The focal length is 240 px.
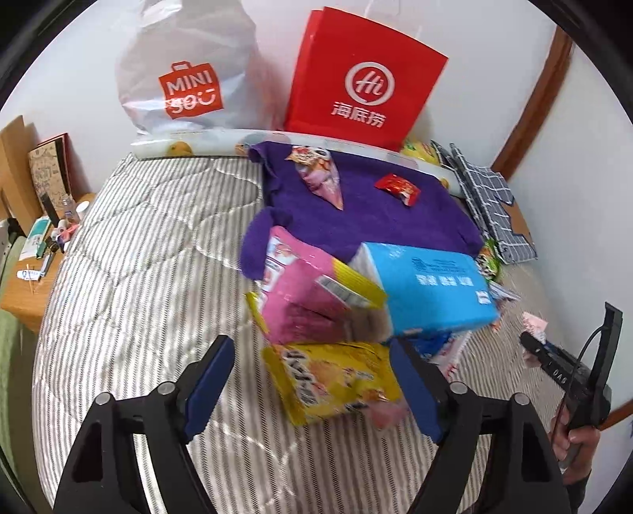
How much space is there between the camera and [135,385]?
0.14 m

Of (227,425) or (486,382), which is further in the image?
(486,382)

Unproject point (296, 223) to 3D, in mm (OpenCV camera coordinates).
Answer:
(-18, -59, 274)

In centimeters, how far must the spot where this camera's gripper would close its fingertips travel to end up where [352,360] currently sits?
2.9

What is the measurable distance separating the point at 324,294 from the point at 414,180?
1.148 ft

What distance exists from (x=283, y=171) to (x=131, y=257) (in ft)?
0.77

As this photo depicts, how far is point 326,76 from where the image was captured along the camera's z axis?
29.2 cm

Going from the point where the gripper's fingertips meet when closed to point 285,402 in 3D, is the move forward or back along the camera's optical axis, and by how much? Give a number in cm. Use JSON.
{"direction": "forward", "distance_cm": 2.1}

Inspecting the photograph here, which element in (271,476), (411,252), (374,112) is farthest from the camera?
(374,112)

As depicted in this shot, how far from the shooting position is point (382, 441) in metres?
0.16

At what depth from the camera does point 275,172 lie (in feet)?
1.06

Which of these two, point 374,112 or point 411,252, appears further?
point 374,112

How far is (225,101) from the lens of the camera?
10.66 inches

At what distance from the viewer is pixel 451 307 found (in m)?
0.19

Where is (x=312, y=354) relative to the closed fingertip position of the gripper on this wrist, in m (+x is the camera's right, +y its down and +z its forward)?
(0.000, 0.013, 0.012)

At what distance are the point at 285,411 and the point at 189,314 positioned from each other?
11.2 centimetres

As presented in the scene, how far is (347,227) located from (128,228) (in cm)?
26.5

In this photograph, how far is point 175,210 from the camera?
0.25 m

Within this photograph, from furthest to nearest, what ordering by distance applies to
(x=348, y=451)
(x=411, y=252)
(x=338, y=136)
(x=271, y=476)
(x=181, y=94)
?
(x=338, y=136)
(x=181, y=94)
(x=411, y=252)
(x=348, y=451)
(x=271, y=476)

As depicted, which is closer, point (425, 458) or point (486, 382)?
point (425, 458)

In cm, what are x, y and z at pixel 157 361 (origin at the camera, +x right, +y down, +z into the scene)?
(-12.3, 6.9, 15.6)

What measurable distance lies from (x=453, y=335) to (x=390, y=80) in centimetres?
39.6

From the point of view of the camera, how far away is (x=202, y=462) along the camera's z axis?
0.12 metres

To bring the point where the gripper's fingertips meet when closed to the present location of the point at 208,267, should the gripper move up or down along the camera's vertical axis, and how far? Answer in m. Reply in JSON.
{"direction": "up", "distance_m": 0.042}

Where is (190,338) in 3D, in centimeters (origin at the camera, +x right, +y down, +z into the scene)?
(-9.9, 5.2, 17.7)

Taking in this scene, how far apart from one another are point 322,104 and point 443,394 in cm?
42.6

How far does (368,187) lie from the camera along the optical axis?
362mm
